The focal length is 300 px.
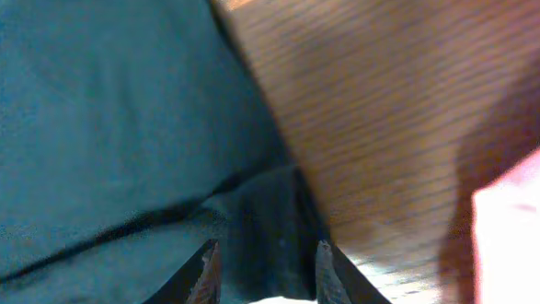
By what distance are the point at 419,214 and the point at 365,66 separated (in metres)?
0.06

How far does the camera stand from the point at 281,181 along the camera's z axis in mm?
119

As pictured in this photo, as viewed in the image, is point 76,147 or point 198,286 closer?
point 198,286

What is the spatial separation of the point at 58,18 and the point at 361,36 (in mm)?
143

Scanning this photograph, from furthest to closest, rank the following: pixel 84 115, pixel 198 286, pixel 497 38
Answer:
pixel 84 115 → pixel 497 38 → pixel 198 286

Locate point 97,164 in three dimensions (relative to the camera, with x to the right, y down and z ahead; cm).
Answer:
(-8.4, 0.6, 14.3)

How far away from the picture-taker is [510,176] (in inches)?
3.45

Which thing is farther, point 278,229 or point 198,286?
point 278,229

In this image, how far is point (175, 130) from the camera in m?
0.13

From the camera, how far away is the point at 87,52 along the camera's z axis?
14.1cm

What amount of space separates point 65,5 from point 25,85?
1.82 inches

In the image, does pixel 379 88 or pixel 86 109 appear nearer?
pixel 379 88

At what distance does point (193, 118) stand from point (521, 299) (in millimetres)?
129

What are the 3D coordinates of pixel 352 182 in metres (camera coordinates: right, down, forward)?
(0.032, 0.012, 0.114)

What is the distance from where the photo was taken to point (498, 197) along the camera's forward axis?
88 mm

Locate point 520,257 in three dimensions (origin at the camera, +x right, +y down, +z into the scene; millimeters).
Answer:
(74, 31, 87)

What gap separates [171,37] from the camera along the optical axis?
130 mm

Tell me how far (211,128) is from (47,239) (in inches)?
4.36

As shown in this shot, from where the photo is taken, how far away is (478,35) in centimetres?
10.1

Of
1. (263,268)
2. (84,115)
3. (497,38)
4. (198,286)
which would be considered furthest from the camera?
(84,115)

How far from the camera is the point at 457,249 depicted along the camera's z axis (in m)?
0.11

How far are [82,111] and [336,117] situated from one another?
4.74 inches

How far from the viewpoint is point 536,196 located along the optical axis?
0.08 metres
